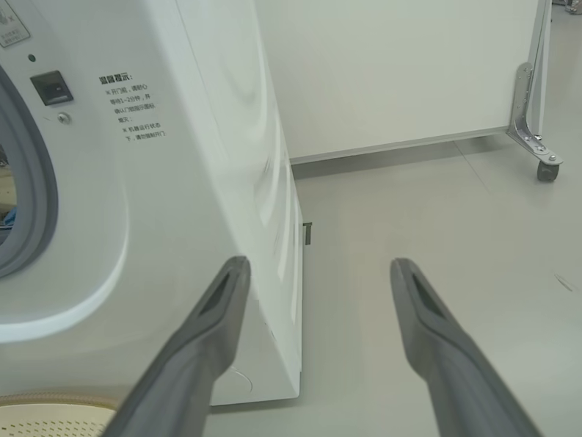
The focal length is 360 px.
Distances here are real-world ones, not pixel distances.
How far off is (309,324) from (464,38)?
0.650 metres

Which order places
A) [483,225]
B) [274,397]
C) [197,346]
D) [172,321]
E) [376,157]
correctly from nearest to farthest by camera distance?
[197,346], [172,321], [274,397], [483,225], [376,157]

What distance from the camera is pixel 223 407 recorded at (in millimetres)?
487

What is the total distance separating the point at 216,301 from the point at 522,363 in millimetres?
518

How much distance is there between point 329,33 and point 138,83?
0.612m

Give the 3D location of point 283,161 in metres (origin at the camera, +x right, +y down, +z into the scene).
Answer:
(-0.013, -0.093, 0.608)

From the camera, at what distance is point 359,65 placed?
30.35 inches

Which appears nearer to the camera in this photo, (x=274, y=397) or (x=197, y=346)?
(x=197, y=346)

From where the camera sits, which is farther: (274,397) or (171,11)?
(274,397)

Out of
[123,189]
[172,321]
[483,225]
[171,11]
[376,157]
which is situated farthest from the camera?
[376,157]

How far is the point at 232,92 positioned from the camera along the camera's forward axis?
339mm

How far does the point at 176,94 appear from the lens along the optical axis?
226 mm

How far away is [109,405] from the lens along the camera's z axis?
37.1 centimetres

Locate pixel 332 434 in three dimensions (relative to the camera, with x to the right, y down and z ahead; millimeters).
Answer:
(51, 266, 433)

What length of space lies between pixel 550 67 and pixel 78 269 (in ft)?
5.160

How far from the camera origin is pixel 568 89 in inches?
43.24

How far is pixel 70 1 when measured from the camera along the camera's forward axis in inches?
7.72

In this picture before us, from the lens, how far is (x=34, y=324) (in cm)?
37.7

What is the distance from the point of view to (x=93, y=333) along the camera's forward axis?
36.6 centimetres

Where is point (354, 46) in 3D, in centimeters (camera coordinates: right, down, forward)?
(13.0, -35.0, 74.9)

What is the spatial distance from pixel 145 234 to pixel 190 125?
0.102 meters

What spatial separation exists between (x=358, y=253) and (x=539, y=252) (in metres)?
0.309

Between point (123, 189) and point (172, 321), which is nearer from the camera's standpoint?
point (123, 189)
